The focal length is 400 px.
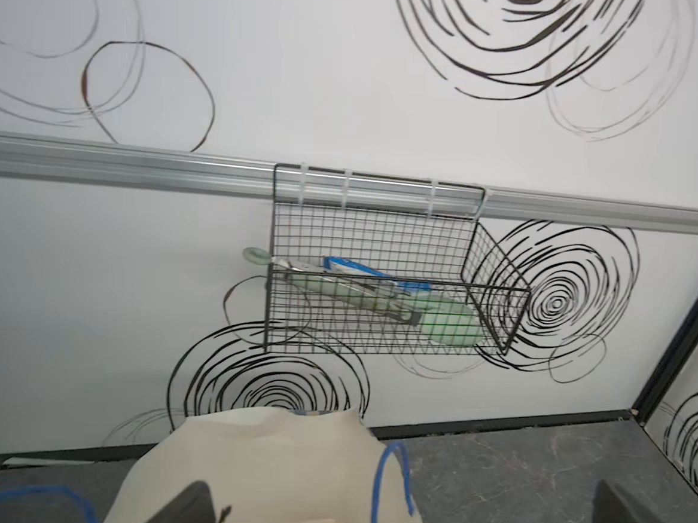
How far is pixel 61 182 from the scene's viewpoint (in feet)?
1.648

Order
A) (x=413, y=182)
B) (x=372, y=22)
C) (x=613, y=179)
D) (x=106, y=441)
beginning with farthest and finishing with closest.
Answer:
(x=106, y=441), (x=613, y=179), (x=413, y=182), (x=372, y=22)

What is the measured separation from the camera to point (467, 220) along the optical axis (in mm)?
520

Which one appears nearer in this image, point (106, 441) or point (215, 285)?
point (215, 285)

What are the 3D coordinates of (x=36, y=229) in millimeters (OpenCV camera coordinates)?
(-357, -35, 527)

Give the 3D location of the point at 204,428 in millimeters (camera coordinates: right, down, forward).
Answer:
(-125, 140, 380)

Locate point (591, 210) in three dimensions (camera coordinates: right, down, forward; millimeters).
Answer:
(357, -70, 544)

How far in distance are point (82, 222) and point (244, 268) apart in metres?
0.185

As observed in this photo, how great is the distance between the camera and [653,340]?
0.716 metres

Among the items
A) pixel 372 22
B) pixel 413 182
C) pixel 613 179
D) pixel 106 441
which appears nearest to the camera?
pixel 372 22

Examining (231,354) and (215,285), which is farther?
(231,354)

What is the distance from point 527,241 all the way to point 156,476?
53.0cm

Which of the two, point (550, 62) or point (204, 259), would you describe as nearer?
point (550, 62)

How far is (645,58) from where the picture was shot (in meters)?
0.466

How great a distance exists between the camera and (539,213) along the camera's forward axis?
53.6cm

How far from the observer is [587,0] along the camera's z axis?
0.433m

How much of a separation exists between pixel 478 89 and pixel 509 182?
128 millimetres

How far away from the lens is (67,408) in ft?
2.112

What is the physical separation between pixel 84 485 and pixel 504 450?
63.5 cm

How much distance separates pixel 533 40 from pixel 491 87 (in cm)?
6.6

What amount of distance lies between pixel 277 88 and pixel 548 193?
0.376 m

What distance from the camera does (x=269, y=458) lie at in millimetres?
412

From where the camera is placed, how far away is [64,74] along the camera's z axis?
447 millimetres
